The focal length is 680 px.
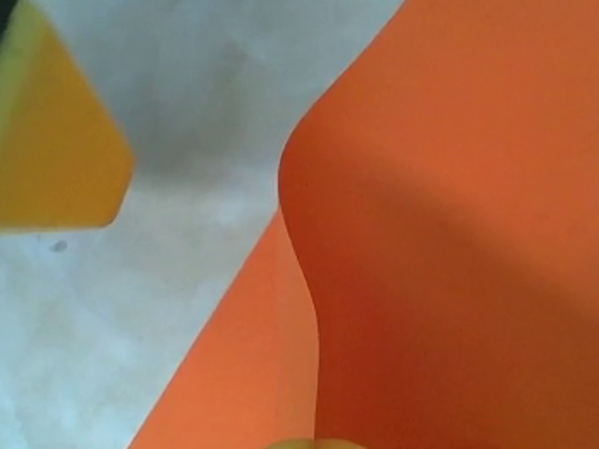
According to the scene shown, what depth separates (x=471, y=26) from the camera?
0.453 ft

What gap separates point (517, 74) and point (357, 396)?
7.0 cm

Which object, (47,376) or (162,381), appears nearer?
(162,381)

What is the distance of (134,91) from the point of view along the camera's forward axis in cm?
19.1

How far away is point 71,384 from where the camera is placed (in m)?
0.176

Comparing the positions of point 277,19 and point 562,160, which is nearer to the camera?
point 562,160

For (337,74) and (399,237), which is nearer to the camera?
(399,237)

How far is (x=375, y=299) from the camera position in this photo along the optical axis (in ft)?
0.442

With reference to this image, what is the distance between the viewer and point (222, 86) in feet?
0.570

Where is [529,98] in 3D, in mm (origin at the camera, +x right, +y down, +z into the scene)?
(44, -24, 127)

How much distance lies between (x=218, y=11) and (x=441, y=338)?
108 mm

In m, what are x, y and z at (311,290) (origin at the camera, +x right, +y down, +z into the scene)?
(0.003, 0.014, 0.144)

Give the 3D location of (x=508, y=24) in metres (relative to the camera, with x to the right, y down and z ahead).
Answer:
(0.042, -0.040, 0.133)

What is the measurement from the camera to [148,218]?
176 millimetres

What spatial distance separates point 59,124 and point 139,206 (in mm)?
80

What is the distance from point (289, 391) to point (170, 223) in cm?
5.5

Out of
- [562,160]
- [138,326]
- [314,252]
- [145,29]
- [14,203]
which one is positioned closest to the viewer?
[14,203]

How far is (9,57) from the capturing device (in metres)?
0.087

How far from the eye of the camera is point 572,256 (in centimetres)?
11.6

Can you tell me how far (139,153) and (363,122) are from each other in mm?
69

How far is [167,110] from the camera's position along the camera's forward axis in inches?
7.16

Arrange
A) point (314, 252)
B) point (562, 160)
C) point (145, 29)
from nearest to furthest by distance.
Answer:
point (562, 160)
point (314, 252)
point (145, 29)

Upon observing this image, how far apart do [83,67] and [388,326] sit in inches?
5.10
